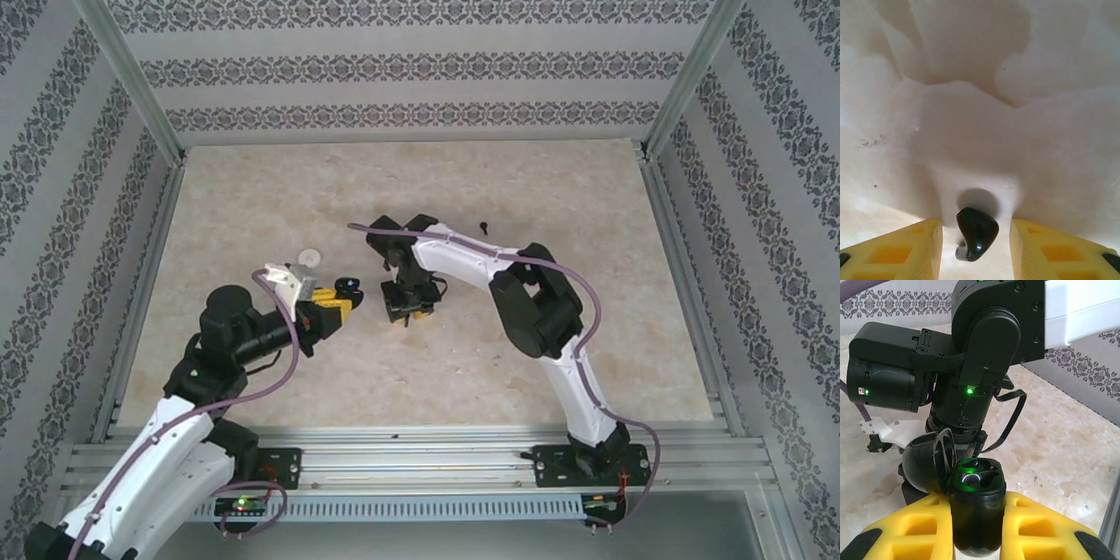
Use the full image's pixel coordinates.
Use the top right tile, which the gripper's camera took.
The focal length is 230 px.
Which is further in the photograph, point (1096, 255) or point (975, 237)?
point (975, 237)

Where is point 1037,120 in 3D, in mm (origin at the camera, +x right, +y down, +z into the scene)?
(17, -6, 69)

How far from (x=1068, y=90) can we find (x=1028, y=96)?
0.035 ft

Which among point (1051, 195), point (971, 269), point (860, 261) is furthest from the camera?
point (971, 269)

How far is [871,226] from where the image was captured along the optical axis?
10.4 centimetres

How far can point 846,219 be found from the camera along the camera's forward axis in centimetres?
10.4

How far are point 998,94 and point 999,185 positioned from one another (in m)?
0.033

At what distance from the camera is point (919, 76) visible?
0.066 meters

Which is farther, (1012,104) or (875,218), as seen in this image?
(875,218)

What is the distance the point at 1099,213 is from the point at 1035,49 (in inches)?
2.47

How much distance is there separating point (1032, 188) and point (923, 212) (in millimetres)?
46

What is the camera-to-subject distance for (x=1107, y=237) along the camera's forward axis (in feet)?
0.291

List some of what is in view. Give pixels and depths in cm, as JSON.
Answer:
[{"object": "table", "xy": [1050, 116], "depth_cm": 6.8}]

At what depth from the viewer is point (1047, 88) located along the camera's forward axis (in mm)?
64

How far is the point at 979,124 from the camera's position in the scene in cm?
7.1

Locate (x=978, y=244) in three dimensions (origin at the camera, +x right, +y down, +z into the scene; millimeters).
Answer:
(-1, 39, 86)

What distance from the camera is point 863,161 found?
0.278 ft

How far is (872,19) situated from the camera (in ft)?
0.196
